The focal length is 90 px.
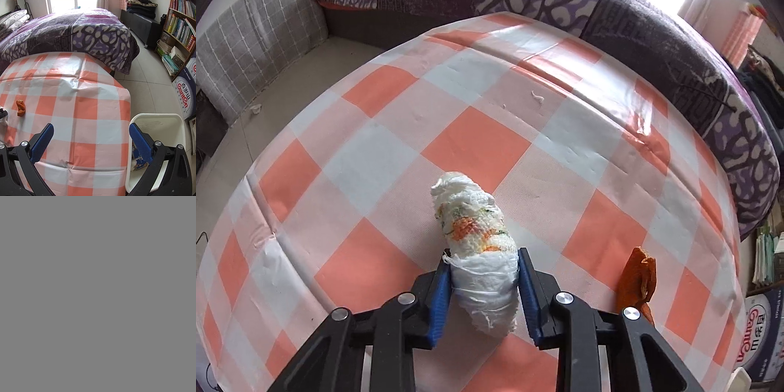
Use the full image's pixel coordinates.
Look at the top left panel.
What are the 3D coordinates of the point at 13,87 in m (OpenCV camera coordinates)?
(-0.316, -0.040, 0.239)

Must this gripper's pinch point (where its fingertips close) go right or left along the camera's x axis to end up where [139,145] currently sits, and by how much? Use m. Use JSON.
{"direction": "right", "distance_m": 0.051}

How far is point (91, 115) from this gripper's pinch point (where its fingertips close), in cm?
8.8

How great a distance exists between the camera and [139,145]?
0.082 metres

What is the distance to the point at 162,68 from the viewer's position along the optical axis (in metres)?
0.761

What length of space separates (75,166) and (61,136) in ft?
0.249

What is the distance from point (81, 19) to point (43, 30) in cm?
24.8

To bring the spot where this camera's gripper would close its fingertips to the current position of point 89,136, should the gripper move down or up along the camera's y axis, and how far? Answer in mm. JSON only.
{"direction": "down", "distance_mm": 47}

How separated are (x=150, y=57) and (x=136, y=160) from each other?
97.1 centimetres

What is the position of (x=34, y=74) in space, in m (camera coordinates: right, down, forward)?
(-0.223, -0.084, 0.264)

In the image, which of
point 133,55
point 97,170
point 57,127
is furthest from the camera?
point 133,55

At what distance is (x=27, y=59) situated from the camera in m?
0.331

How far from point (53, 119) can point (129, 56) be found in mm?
421

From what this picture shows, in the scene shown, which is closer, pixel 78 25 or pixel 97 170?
pixel 97 170

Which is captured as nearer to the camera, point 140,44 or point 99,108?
point 99,108

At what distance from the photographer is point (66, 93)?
0.237 meters

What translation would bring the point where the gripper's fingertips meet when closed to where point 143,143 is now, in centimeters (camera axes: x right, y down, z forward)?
(5.2, 0.6, -5.5)

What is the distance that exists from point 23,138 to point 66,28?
1.526ft

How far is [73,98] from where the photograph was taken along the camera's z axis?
231 millimetres

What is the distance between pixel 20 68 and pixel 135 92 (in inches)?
26.35

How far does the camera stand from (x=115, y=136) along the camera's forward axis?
0.193m

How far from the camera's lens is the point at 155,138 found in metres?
0.348

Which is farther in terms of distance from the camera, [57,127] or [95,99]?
[95,99]

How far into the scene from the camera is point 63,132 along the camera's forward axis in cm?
19.2

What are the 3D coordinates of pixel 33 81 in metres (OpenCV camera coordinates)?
(-0.213, -0.054, 0.251)

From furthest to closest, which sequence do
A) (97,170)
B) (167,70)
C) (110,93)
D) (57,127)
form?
(167,70), (110,93), (57,127), (97,170)

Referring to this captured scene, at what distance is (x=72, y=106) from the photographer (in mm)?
222
